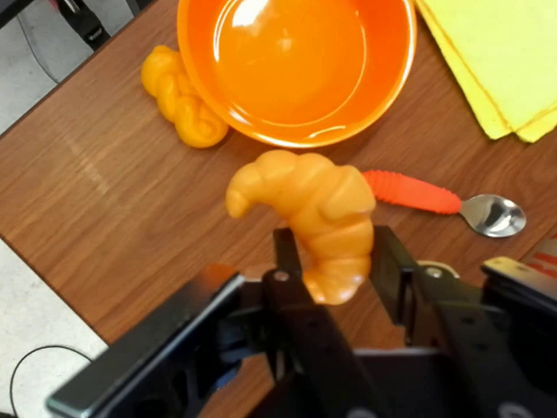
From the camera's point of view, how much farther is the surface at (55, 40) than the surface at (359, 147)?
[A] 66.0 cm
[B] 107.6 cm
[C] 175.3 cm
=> [A]
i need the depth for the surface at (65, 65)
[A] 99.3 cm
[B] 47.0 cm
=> [A]
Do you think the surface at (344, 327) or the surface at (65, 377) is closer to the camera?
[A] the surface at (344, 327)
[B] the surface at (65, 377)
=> [A]
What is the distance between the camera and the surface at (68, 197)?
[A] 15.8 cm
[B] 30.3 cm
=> [B]
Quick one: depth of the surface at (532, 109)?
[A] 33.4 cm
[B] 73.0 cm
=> [A]
